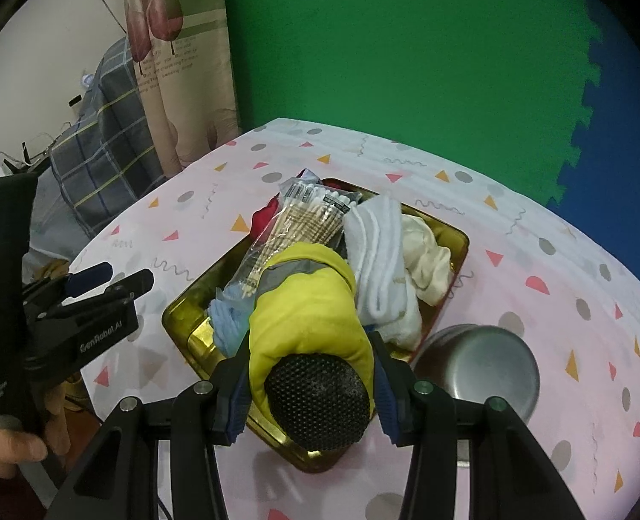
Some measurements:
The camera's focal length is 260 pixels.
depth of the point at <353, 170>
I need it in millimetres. 390 millimetres.
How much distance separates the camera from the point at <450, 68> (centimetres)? 29.9 centimetres.
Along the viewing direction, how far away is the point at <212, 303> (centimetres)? 21.4 centimetres.
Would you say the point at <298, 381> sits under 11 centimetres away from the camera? Yes.
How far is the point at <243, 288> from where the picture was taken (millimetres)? 187 millimetres.
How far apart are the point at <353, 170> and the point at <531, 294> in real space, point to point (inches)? 12.0 inches.
